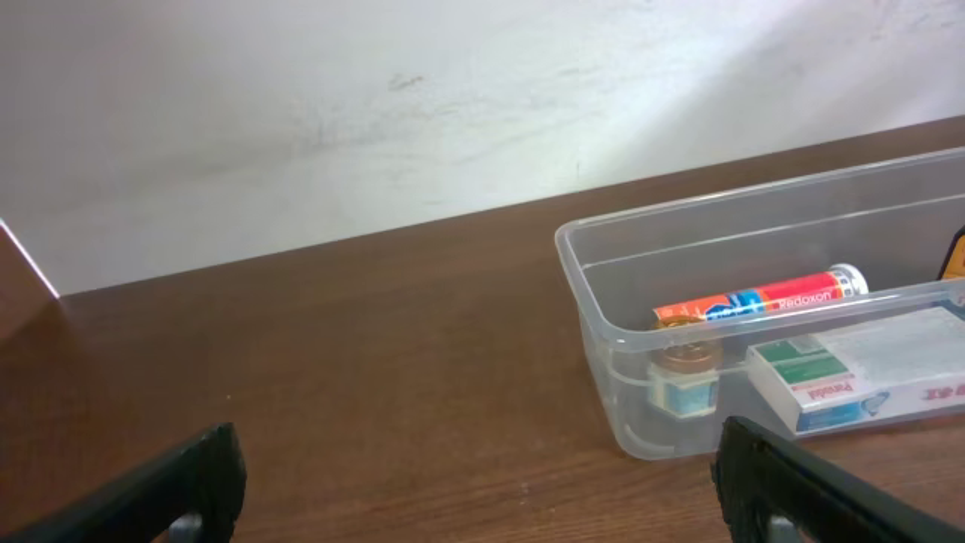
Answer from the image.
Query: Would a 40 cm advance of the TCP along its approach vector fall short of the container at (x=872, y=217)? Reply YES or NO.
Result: NO
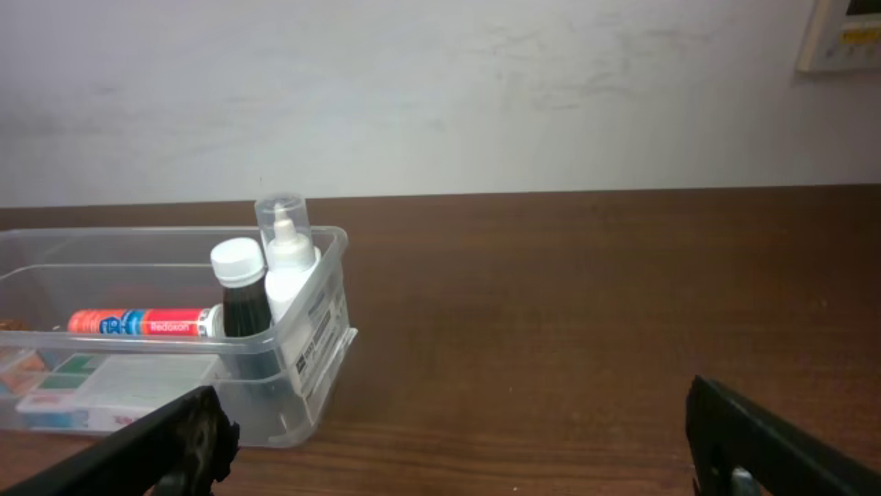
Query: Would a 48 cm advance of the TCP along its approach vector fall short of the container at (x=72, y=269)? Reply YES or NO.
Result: NO
